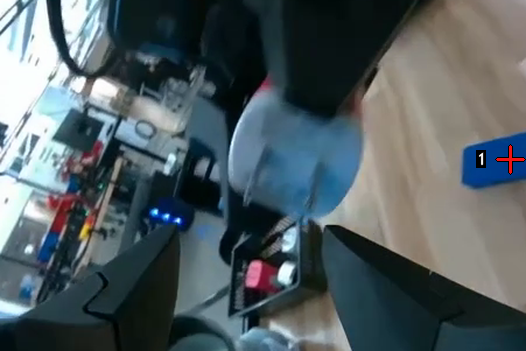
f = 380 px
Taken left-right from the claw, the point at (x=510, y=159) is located 8.2 inches right.
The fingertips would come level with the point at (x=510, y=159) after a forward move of 7.0 inches.
